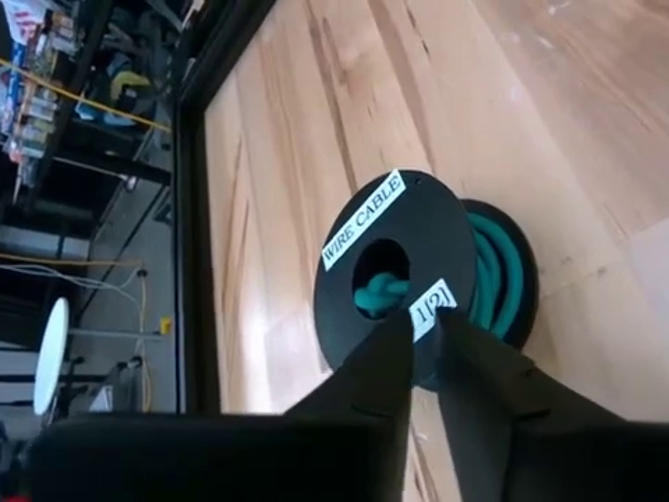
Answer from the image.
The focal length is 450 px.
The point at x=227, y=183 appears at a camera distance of 329 mm.
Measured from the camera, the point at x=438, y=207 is 124 mm away.
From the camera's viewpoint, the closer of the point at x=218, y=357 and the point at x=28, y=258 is the point at x=218, y=357.
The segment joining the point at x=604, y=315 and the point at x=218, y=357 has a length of 230 mm.
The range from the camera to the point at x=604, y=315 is 114 mm.
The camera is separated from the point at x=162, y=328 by 2783 mm.
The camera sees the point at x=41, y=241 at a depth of 4372 mm.
